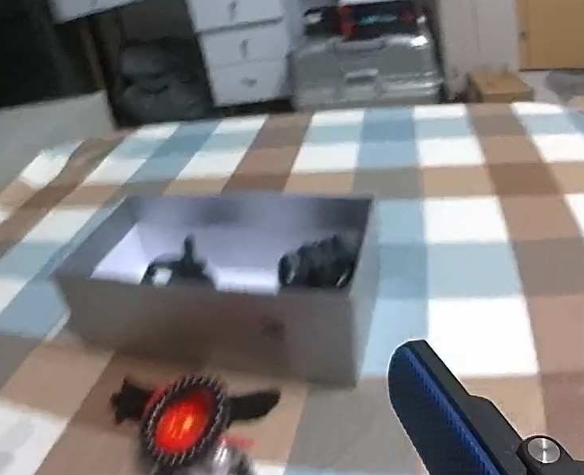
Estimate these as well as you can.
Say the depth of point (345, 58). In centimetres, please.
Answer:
144.2 centimetres.
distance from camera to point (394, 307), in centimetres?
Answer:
30.6 centimetres.
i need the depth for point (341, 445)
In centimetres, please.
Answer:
22.7 centimetres.
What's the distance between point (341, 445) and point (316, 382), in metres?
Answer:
0.043 metres.
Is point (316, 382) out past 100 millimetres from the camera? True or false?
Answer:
True.
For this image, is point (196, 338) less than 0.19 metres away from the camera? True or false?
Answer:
False.
